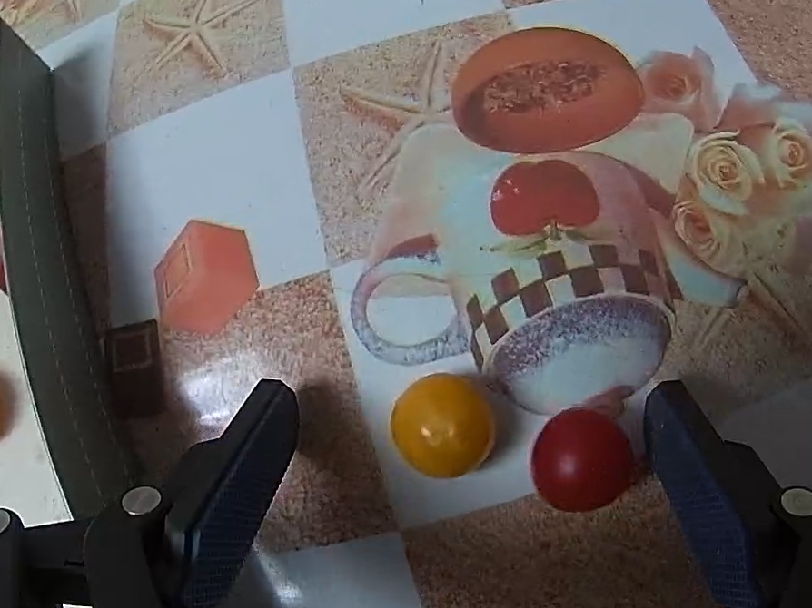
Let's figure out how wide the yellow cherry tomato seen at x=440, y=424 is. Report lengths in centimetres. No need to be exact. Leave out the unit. 2
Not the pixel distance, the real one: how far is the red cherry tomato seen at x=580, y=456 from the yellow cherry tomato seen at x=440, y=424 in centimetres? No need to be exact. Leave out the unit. 3
